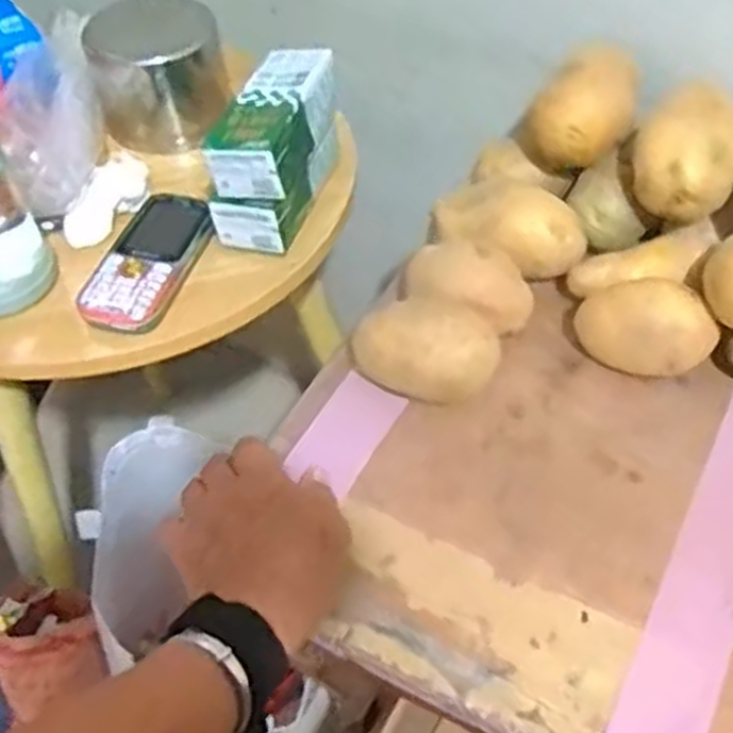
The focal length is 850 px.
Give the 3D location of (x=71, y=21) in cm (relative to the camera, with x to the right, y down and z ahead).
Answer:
(-23.2, -27.1, 71.5)

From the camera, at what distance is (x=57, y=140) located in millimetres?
642

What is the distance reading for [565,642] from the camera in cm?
43.4

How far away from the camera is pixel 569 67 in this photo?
0.591m

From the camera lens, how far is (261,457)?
0.479 metres

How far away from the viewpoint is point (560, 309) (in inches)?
23.21

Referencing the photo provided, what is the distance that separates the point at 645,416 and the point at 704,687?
0.180 meters

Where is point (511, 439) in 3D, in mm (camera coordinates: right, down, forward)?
(91, 46, 522)

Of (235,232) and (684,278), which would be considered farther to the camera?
(235,232)

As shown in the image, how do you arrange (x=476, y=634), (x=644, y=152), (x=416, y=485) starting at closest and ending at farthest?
(x=476, y=634) < (x=416, y=485) < (x=644, y=152)

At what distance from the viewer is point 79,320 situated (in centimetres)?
56.6

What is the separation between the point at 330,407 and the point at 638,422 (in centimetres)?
19.7

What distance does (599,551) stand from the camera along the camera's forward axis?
1.544 feet

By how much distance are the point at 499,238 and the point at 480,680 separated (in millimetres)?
290

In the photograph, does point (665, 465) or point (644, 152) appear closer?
point (665, 465)

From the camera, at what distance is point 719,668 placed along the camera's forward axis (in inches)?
16.35

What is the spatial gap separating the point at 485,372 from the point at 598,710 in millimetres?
201

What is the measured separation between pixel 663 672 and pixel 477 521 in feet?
0.428

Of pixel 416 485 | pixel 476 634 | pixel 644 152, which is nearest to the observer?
pixel 476 634

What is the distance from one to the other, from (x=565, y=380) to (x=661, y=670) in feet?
0.659

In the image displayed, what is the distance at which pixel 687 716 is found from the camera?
402 millimetres

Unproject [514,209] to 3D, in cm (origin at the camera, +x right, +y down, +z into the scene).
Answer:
(9.8, -10.3, 56.6)

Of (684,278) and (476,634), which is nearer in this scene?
(476,634)
